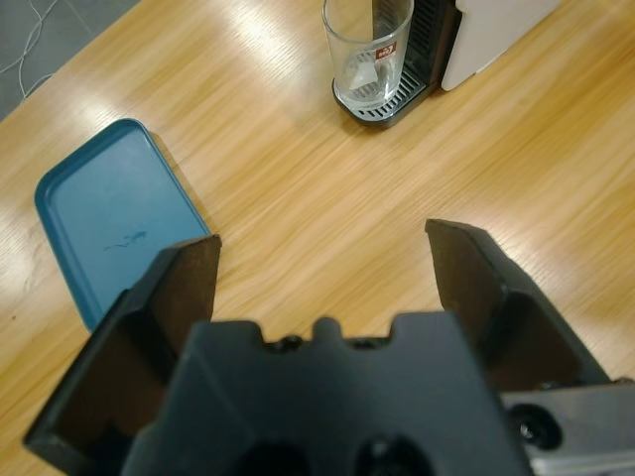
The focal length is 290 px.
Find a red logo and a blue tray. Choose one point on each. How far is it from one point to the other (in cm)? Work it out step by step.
Red logo: pixel (384, 52), depth ≈ 23.5 cm
Blue tray: pixel (113, 205), depth ≈ 35.8 cm
Offset across the image ≈ 32.2 cm
Depth offset = 35.8 − 23.5 = 12.3 cm
Distance = √(offset across the image² + depth offset²) = √(32.2² + 12.3²) = 34.5 cm
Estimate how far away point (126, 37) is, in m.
0.41
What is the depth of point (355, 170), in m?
0.32
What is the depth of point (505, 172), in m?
0.30
